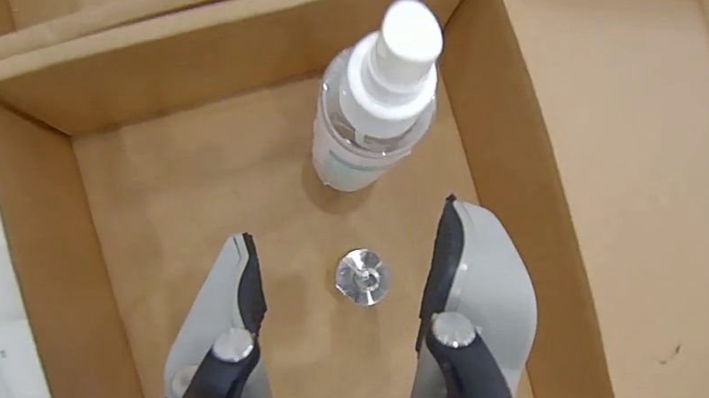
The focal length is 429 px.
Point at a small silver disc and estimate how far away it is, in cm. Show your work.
Position in the image: (362, 274)
Edges: (362, 248), (362, 306)
Span in pixels = 306 - 248 = 58 px
Real span ≈ 3.1 cm
Distance = focal length · real span / span in pixels = 429 · 3.1 / 58 = 22.9 cm
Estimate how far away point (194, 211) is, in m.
0.23
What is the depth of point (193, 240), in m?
0.23
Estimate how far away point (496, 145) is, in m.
0.22
